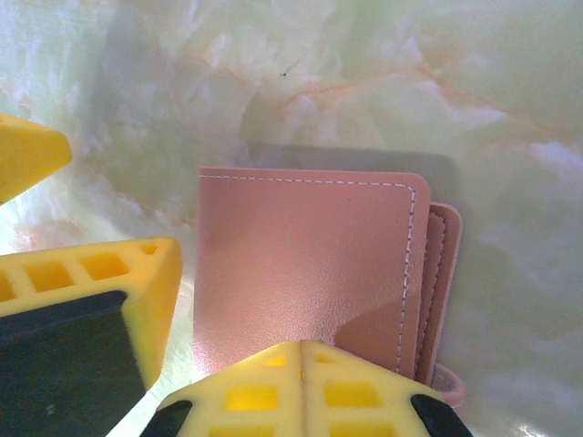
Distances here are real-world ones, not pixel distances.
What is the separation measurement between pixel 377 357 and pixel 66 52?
19.1 centimetres

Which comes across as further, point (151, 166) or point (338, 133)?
point (151, 166)

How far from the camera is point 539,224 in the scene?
0.08 meters

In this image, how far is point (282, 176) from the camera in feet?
0.32

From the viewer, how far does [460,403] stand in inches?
3.57

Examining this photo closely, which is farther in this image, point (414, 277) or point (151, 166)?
point (151, 166)

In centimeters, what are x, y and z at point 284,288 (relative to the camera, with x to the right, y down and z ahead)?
(-0.3, 2.0, 10.2)

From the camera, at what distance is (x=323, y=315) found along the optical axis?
3.82 inches

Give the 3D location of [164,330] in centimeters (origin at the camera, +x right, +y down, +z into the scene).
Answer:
(-3.5, 3.0, 9.6)

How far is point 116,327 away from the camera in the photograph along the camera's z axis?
0.07m

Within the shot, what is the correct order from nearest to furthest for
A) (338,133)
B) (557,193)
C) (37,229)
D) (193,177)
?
(557,193), (338,133), (193,177), (37,229)

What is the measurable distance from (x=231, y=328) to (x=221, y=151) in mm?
60

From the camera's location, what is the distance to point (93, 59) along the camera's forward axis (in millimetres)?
158

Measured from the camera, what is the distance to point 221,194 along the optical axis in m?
0.11

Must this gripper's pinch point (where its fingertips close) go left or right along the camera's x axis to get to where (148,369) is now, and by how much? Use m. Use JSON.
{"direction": "left", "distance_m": 0.039}

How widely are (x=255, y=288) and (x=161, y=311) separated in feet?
0.09

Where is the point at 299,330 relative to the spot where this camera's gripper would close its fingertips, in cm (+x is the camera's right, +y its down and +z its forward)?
(0.0, -0.4, 0.9)

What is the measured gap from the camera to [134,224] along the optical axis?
0.15 metres

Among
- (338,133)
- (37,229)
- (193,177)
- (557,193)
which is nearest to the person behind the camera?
(557,193)

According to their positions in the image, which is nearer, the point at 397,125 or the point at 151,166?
the point at 397,125

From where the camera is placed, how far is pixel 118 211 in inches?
6.24

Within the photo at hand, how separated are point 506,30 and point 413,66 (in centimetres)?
2.1

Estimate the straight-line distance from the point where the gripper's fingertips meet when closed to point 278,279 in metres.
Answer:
0.02

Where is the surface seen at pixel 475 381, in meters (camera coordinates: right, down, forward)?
(0.046, 0.041, 0.089)

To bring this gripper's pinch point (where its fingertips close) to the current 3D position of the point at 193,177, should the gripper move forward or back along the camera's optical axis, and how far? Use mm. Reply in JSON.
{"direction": "forward", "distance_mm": 40}

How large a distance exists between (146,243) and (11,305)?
0.04 metres
